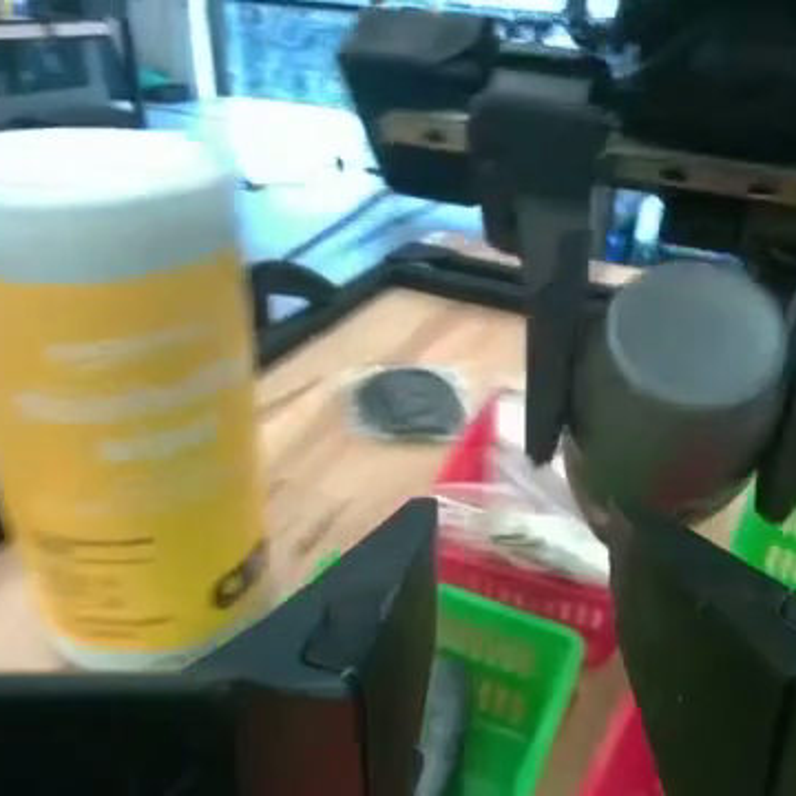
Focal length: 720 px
Operator: Question for the scene: gripper goes 70 mm ahead in its facing direction — is the red basket at x=575, y=604 still beyond it? True or false?
Robot: True
Operator: In order to align with the red basket at x=575, y=604, should the arm translate left or right?
Robot: Right
